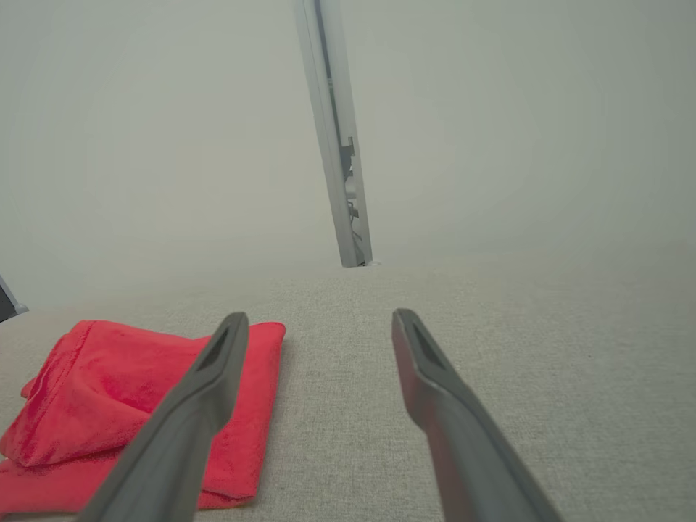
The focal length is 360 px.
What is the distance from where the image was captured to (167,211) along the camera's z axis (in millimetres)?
767

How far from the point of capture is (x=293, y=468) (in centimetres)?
20.8

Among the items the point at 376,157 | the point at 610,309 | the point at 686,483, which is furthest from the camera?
the point at 376,157

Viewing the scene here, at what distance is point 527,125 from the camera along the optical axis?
2.127ft

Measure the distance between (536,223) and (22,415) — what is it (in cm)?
78.5

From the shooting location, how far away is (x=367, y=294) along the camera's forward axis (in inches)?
15.41

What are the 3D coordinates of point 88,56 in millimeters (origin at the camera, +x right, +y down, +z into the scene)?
(-492, -390, 657)

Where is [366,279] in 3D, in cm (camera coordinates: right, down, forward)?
(2.1, 2.2, 43.1)

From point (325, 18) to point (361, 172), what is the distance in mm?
258

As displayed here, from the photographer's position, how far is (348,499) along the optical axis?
18.8 cm

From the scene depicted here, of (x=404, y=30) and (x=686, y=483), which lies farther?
(x=404, y=30)

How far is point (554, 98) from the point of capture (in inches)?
24.77

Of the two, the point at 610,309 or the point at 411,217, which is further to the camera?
the point at 411,217

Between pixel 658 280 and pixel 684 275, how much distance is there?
2.8cm

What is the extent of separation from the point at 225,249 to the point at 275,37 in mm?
420

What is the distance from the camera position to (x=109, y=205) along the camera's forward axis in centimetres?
77.3

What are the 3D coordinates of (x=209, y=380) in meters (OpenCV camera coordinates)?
(-0.030, 0.026, 0.074)

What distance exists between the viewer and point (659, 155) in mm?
642

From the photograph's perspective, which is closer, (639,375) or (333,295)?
(639,375)

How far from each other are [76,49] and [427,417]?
89.6 centimetres

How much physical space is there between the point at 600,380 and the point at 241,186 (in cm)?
66.6

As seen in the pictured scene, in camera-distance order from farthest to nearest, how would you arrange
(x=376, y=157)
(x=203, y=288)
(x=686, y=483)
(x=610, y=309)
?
1. (x=376, y=157)
2. (x=203, y=288)
3. (x=610, y=309)
4. (x=686, y=483)

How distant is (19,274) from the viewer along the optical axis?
874 millimetres
